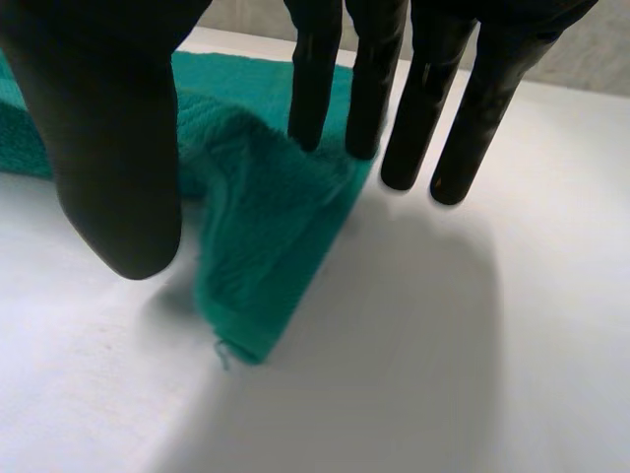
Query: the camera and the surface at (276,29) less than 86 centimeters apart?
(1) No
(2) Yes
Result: (2)
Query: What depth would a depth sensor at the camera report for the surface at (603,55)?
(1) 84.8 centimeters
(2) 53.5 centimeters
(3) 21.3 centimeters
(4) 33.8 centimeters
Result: (2)
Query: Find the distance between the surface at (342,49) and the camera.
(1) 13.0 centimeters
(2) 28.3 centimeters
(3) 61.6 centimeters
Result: (3)
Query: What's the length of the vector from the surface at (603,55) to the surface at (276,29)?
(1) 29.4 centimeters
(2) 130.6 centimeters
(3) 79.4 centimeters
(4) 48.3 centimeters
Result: (4)
